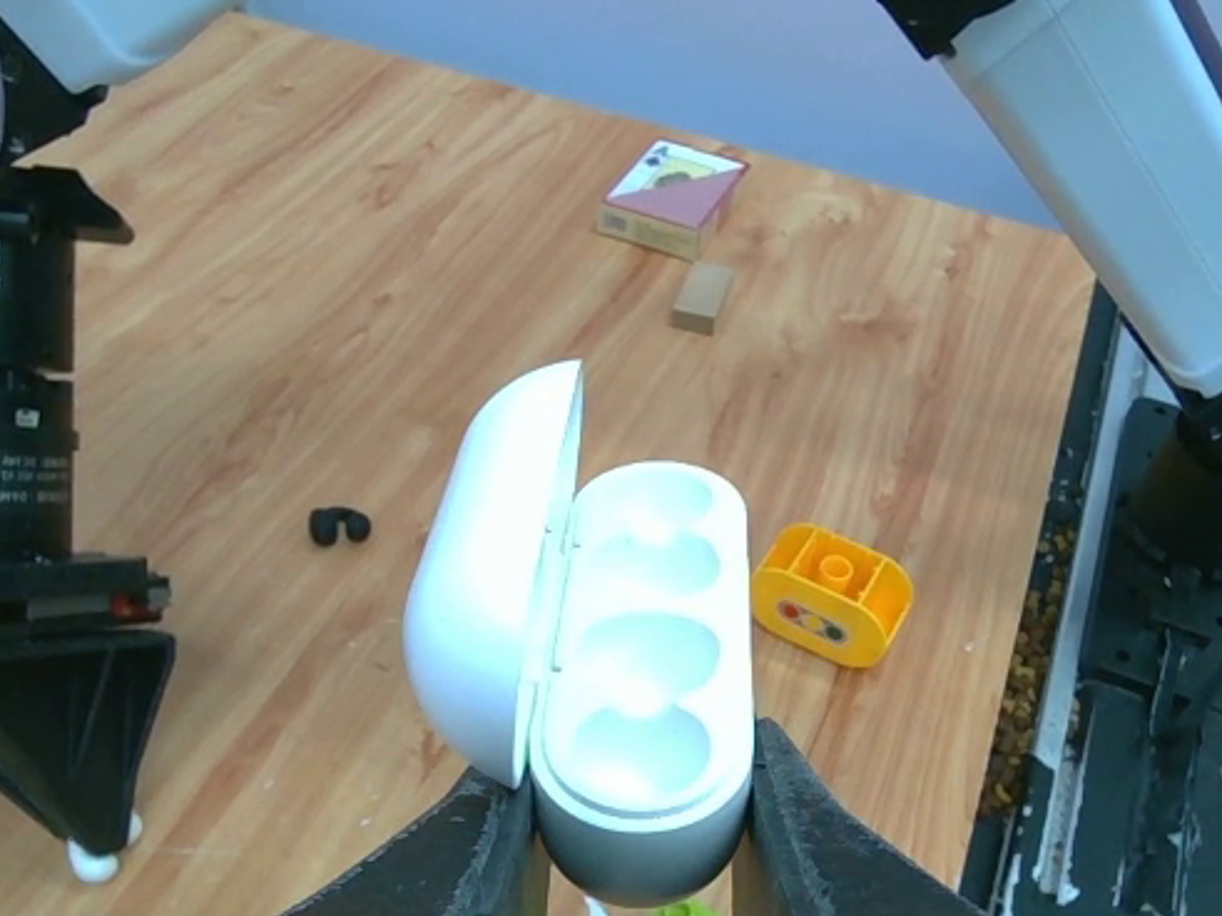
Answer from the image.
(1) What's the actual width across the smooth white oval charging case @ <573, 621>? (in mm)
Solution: 38 mm.
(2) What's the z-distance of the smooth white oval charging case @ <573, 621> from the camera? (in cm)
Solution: 12.0 cm.
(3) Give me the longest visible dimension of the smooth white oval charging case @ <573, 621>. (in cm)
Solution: 6.3 cm.
